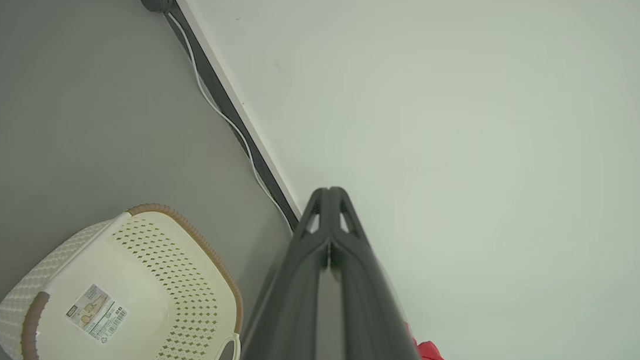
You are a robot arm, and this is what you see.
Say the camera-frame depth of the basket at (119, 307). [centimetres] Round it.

The basket at (119, 307) sits about 40 cm away.

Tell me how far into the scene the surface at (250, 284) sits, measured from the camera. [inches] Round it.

It's roughly 26 in from the lens.

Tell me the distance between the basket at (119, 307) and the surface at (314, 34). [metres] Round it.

Estimated: 0.55 m.

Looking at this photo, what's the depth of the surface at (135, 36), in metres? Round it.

0.49 m, roughly.

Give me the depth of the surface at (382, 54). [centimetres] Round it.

Looks like 53 cm.

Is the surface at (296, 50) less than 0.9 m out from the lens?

Yep

